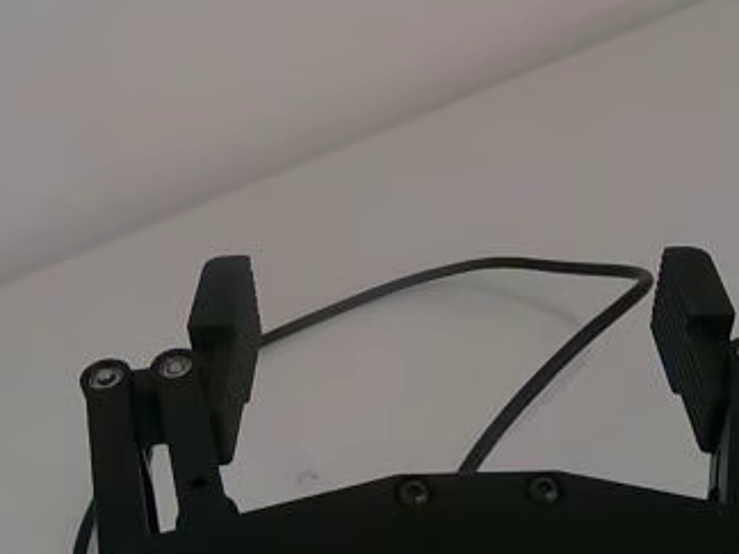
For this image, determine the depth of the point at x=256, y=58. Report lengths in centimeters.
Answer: It's roughly 52.4 centimeters from the lens.
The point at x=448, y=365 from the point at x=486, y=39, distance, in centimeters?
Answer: The distance is about 26.1 centimeters.
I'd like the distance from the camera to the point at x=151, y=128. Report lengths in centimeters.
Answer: Around 52.1 centimeters.
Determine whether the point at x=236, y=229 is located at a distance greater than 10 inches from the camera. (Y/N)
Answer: Y
